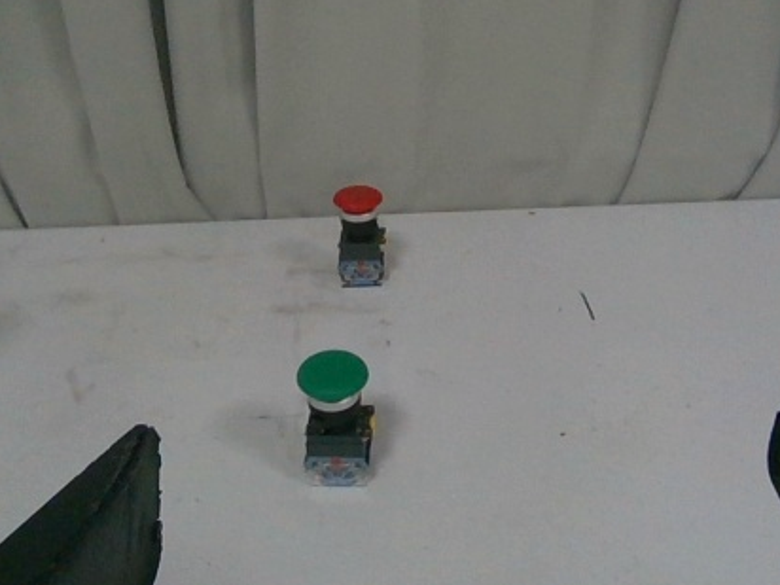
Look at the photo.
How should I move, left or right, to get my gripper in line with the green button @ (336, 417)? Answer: Left
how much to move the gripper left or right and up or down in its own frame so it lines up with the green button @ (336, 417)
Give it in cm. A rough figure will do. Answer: Left by 3 cm; down by 20 cm
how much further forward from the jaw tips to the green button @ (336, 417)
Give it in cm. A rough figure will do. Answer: Approximately 23 cm
